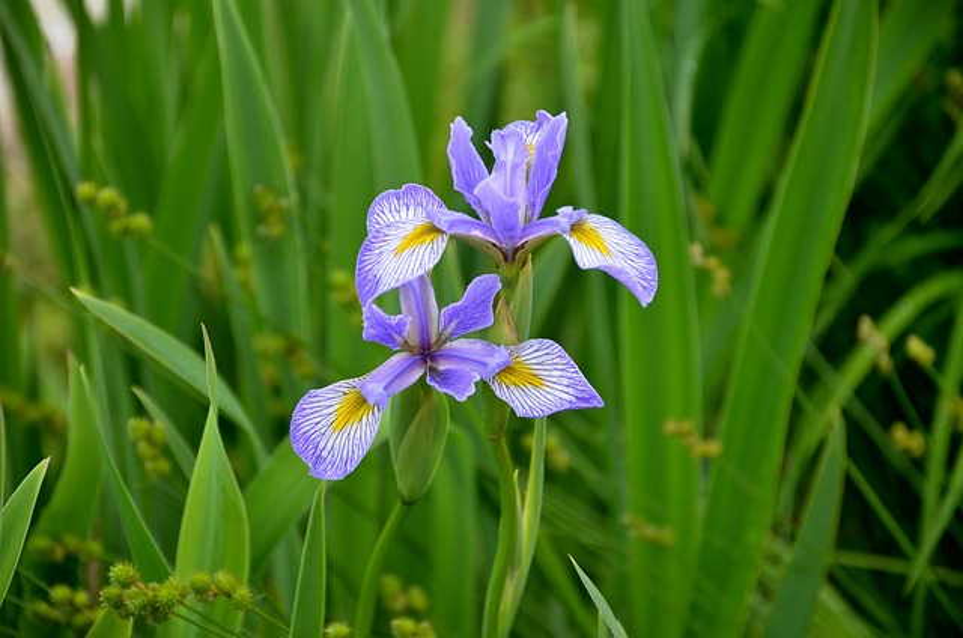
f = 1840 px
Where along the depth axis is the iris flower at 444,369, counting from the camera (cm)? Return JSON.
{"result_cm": 49.6}

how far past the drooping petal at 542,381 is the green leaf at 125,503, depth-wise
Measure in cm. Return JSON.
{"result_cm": 7.5}

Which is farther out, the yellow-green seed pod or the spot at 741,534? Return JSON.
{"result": "spot at 741,534"}

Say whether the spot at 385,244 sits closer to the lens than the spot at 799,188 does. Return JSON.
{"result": true}

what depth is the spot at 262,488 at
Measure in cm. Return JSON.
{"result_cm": 60.8}

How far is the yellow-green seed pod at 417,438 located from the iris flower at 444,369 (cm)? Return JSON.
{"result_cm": 2.2}

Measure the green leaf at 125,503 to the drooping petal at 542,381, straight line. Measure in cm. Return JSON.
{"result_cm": 15.0}

